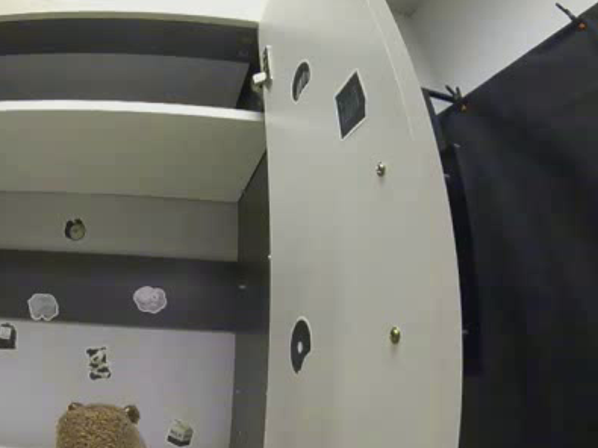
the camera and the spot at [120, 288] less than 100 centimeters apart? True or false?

true

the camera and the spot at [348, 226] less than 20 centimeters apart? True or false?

false

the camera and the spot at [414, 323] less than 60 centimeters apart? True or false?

true

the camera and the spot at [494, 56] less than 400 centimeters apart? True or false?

true

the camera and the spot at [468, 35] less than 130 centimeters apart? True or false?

false

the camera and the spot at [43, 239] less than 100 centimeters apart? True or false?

true

